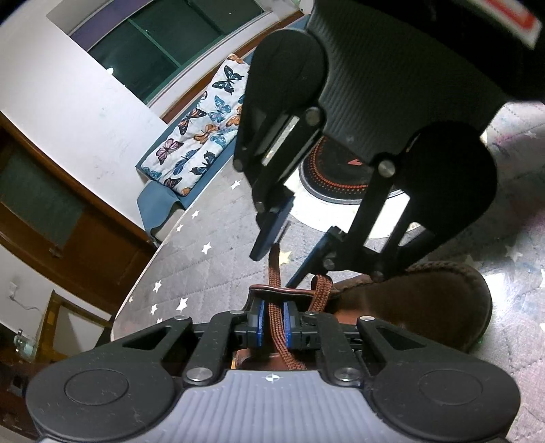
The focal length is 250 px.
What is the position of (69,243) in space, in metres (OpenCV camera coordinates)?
(-1.820, 0.031, 1.721)

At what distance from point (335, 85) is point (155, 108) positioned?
8.300ft

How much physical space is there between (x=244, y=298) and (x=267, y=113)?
8.06 inches

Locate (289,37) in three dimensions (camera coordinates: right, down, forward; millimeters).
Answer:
(5, -69, 66)

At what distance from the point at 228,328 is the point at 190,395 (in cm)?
4.0

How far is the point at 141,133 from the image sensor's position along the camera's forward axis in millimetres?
1624

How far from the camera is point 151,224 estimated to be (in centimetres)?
114.1

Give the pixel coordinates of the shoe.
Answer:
[426, 303]

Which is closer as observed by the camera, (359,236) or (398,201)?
(359,236)

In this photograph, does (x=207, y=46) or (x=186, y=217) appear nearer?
(x=186, y=217)

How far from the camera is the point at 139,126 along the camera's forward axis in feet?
5.238

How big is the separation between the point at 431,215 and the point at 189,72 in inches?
106.72

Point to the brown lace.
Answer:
[277, 307]

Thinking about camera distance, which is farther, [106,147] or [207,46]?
[207,46]

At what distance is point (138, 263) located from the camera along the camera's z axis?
2149mm

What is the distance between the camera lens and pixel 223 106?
1.624 metres

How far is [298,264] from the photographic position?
237 millimetres

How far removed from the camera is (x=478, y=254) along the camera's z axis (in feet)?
0.438

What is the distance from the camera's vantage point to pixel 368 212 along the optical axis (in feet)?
0.270
